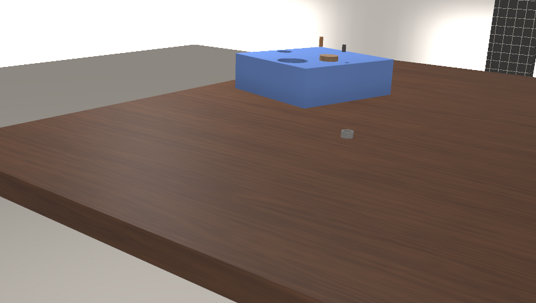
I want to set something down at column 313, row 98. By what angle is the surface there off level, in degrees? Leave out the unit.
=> 90
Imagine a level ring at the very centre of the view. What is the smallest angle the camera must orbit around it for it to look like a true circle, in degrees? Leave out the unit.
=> 72
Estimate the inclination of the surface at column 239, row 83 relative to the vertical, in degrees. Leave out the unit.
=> 0
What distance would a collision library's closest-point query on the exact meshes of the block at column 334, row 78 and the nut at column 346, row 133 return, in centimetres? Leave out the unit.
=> 15.7
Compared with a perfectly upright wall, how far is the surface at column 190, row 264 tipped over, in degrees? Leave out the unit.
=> 0
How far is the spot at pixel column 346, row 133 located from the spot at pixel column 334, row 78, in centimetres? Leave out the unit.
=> 21.0
